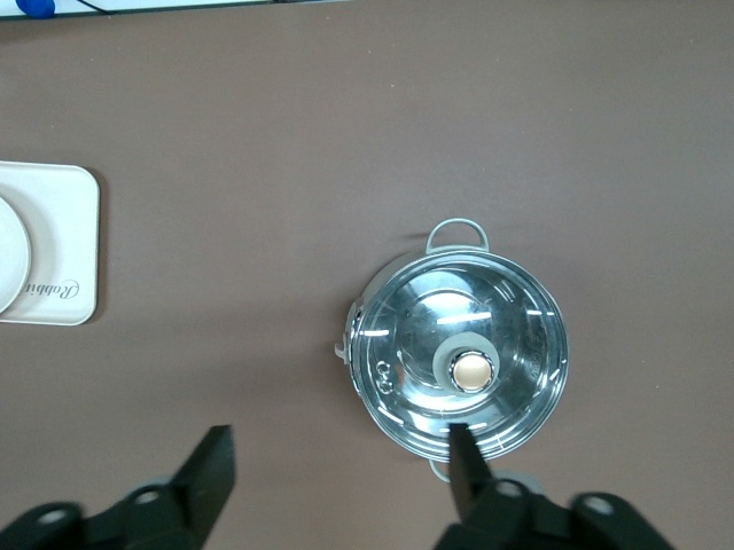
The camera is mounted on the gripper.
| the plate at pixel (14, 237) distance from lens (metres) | 0.605 |
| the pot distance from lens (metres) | 0.462 |
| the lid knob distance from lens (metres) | 0.436 |
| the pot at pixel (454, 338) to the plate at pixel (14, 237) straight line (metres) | 0.607 |
